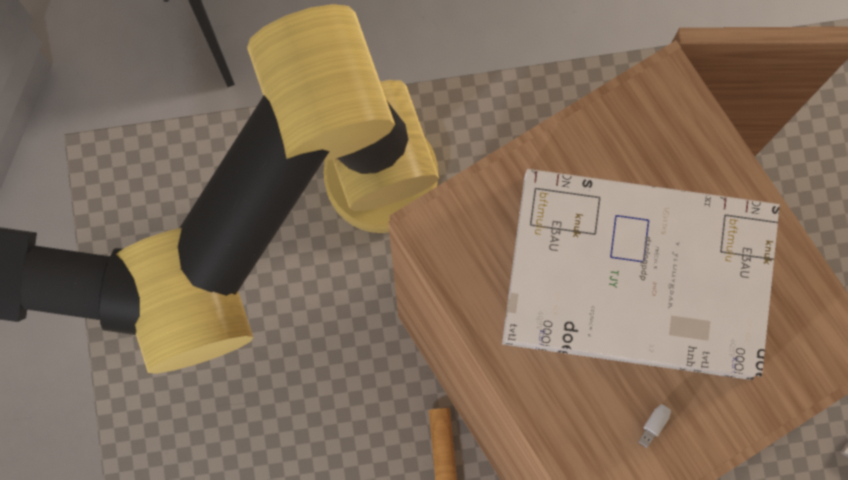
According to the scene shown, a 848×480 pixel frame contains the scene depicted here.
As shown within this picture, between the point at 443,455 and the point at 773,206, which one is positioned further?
the point at 443,455

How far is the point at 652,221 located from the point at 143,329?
501 mm

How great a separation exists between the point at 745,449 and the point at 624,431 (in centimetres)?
9.5

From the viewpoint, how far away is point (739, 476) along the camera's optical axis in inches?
69.16

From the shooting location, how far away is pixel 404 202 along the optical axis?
1778 mm

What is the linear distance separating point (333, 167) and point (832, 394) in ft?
2.53

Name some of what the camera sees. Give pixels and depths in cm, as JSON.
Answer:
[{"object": "plug", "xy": [655, 425], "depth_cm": 116.0}]

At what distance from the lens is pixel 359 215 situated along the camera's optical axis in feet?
5.82

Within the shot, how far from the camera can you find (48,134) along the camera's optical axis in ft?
8.63

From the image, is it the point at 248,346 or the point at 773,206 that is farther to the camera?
the point at 248,346

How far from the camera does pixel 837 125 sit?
183.2cm

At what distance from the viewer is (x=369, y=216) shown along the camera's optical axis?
1775mm

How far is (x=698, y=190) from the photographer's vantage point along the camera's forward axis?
1206mm

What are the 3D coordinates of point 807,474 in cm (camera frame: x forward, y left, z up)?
(175.7, -44.9, -27.5)

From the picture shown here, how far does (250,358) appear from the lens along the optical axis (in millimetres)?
1779

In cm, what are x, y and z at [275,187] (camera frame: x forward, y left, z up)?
(135.8, 13.4, 4.8)

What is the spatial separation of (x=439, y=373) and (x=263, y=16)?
117.1 cm

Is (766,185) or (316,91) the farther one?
(316,91)
